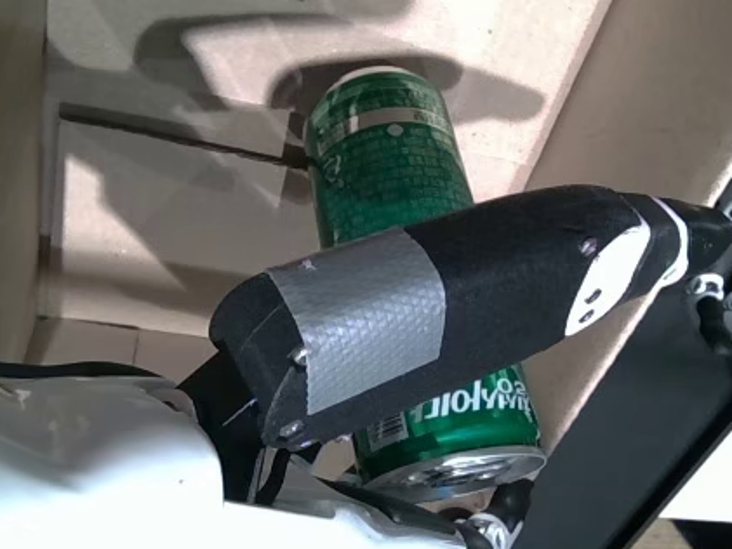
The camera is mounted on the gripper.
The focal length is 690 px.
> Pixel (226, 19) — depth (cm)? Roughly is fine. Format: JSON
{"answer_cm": 23}
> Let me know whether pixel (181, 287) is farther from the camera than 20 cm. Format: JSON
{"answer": true}
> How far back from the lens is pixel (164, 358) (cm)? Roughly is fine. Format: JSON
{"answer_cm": 29}
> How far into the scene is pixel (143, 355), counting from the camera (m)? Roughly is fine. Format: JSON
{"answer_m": 0.28}
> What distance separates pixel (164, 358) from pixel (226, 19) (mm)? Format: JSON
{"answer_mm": 138}
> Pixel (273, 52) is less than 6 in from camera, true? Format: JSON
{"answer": false}
